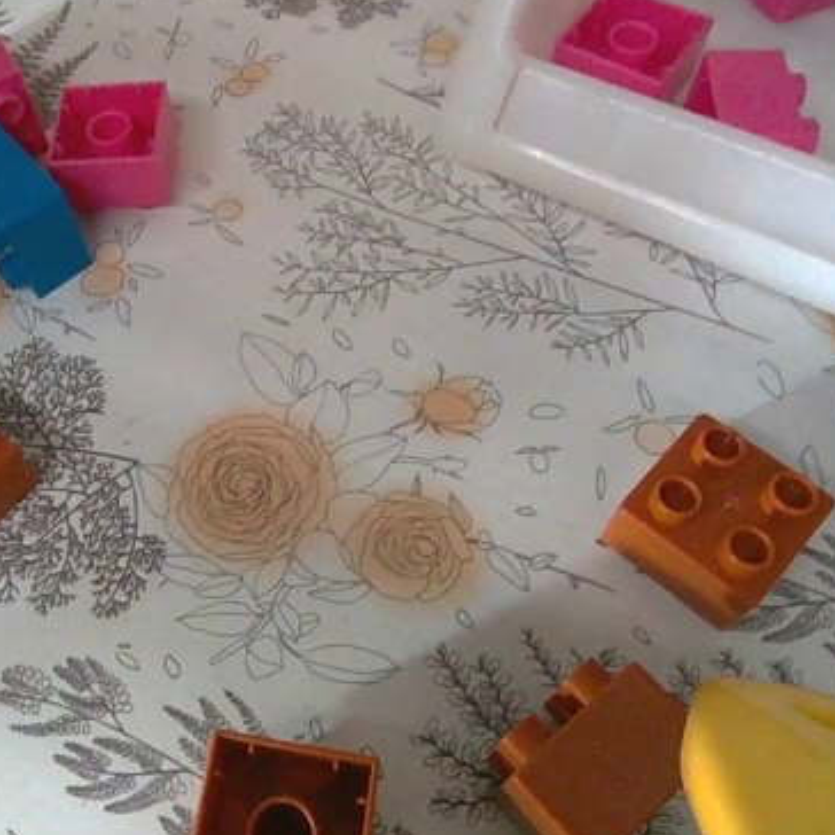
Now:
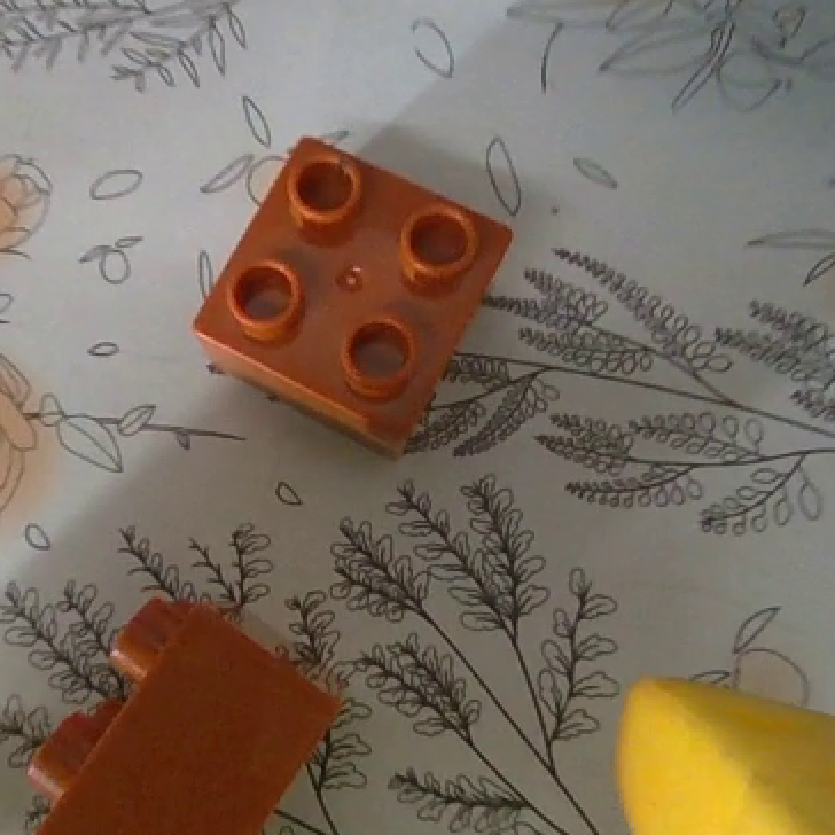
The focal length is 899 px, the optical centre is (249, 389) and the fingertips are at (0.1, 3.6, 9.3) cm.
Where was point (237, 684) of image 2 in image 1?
[653, 715]
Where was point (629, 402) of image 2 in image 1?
out of view
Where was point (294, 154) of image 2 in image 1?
[698, 421]
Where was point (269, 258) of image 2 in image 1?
[681, 476]
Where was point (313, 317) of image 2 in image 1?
[702, 519]
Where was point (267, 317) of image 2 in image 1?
[679, 510]
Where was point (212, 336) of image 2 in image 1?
[632, 513]
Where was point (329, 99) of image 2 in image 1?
[696, 394]
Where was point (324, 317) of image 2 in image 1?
[709, 521]
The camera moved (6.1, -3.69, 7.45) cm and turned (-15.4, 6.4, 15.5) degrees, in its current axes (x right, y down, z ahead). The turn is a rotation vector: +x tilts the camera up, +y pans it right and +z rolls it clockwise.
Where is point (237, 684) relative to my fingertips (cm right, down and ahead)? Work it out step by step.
In image 1: (653, 715)
Lens distortion: small
Corrected for the turn = (653, 715) rotated by (15.4, -6.4, -15.5) degrees = (559, 360)
Parallax in y = 360 - 684 = -324 px
Pixels from centre = 360 - 389 = -29 px
Depth = (focal length * move down - pixels from centre * move ahead) / parallax = (899 * (-3.69) - (-29) * 7.45) / (-324) = (-3317.31 - (-216.05)) / (-324) = -3101.26 / (-324) = 9.6 cm
Right of the camera = (x - centre x) * depth / focal length = (237 - 249) * 9.6 / 899 = -0.1 cm
Down from the camera = (y - centre y) * depth / focal length = (684 - 389) * 9.6 / 899 = 3.2 cm
From the fingertips = (right, down, depth) - fingertips = (-0.1, 3.2, 9.6) - (0.1, 3.6, 9.3) = (-0.2, -0.4, 0.3) cm
If I closed now, would that point be between the fingertips? yes
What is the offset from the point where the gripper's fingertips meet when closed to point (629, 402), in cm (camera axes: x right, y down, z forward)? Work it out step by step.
In image 1: out of view, so can't triangulate
Depth ≈ 12.8 cm
Right of the camera = (x - centre x) * depth / focal length = (629 - 249) * 12.8 / 899 = 5.4 cm
Down from the camera = (y - centre y) * depth / focal length = (402 - 389) * 12.8 / 899 = 0.2 cm
From the fingertips = (right, down, depth) - fingertips = (5.4, 0.2, 12.8) - (0.1, 3.6, 9.3) = (5.3, -3.4, 3.5) cm
If I closed now, would that point be between the fingertips? no
